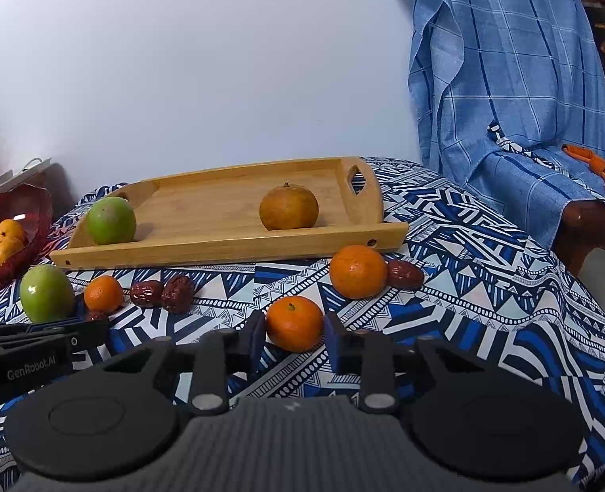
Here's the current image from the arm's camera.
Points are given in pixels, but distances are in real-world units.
What's the as-the-crow-flies distance from the point at (460, 144) to the point at (355, 249)?
The distance is about 0.465 meters.
Depth estimate for the point at (300, 212), please.
Roughly 0.242 meters from the viewpoint.
What's the z-distance of the point at (180, 167) from the camera?
Somewhere near 0.638 meters.
